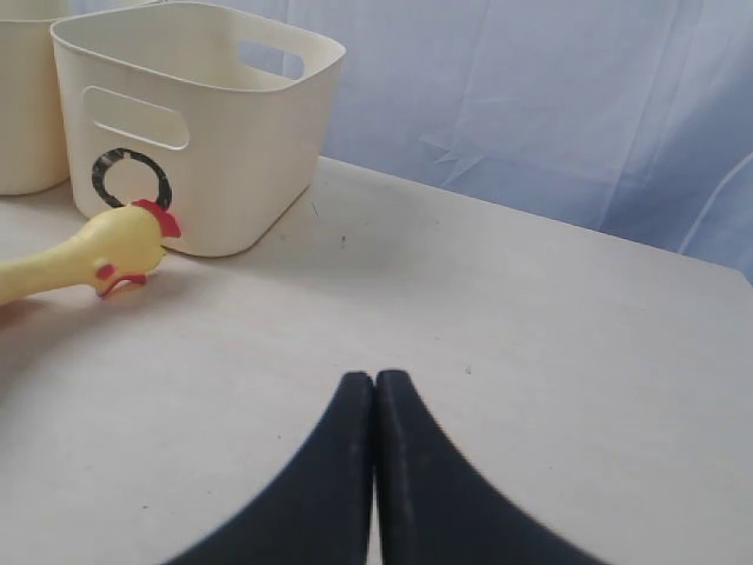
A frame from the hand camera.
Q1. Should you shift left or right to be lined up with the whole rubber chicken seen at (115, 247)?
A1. left

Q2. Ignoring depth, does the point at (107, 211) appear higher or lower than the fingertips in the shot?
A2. higher

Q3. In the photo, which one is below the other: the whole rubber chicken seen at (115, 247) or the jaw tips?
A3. the jaw tips

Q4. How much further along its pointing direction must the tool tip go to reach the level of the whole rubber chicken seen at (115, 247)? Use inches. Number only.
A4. 10.1

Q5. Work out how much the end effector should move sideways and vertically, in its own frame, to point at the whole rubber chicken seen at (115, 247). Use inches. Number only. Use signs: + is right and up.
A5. [-6.5, -2.1]

